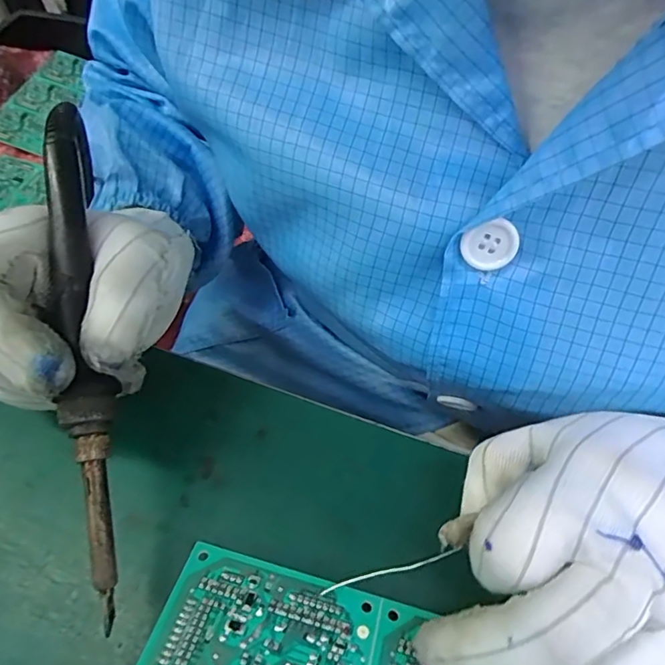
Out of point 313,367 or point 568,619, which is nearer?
point 568,619

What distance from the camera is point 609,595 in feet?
0.452

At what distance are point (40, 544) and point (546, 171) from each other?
23.8 cm

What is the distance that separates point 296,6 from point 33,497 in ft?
0.753

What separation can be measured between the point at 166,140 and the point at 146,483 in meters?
0.195

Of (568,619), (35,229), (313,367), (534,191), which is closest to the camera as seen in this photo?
(568,619)

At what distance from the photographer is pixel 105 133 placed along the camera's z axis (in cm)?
27.6

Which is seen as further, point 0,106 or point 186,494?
point 0,106

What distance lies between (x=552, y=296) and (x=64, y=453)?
0.711 ft

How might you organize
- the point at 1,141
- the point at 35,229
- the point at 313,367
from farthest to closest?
the point at 1,141 → the point at 313,367 → the point at 35,229

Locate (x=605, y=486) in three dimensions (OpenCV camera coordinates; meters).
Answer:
(0.081, 0.045, 0.152)

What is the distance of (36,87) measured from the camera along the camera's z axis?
869 mm

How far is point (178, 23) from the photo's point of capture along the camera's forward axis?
20.4cm

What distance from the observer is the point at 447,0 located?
0.524 feet

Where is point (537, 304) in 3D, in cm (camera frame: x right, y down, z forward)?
(7.4, -1.0, 18.6)

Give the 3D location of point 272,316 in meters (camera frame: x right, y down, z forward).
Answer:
(-0.043, -0.011, 0.370)

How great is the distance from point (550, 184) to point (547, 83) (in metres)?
0.048

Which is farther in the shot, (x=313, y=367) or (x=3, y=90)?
(x=3, y=90)

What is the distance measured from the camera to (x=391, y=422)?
1.078 feet

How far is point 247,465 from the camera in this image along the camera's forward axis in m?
0.230

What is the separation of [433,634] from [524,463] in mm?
65

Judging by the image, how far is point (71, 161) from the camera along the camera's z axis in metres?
0.204

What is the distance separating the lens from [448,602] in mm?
189
